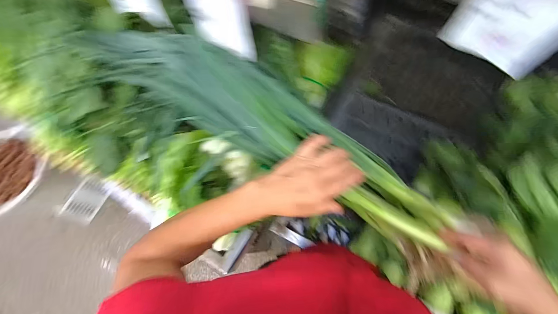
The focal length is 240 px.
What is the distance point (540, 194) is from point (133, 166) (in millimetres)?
782

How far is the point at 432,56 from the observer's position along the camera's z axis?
2.339ft

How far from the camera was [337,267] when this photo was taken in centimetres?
29.3

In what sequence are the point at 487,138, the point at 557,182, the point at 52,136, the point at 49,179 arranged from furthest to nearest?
1. the point at 49,179
2. the point at 487,138
3. the point at 52,136
4. the point at 557,182

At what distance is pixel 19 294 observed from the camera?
1.205 metres

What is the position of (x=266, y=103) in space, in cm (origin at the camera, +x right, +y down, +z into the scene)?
(-2.1, -8.7, 38.7)

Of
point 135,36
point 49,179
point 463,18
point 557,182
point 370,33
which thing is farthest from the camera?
point 49,179

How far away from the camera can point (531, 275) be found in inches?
10.56

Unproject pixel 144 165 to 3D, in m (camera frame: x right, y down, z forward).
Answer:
(-0.316, 0.020, 0.556)

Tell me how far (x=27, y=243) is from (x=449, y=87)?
194.4cm

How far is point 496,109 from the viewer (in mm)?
612

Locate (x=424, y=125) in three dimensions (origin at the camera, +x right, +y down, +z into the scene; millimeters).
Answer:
(376, -82, 613)

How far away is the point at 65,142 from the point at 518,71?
0.833 meters

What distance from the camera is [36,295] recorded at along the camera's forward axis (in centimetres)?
123.6

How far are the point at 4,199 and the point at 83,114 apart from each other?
3.174 feet

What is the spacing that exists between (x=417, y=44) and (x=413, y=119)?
27.9cm

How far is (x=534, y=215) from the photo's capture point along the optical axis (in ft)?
1.280

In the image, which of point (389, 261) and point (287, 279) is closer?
point (287, 279)

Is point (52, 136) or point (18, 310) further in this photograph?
point (18, 310)

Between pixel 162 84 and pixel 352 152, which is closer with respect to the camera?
pixel 352 152

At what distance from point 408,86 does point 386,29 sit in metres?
0.201

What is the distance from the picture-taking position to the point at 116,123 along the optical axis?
20.53 inches

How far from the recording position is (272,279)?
0.285 meters
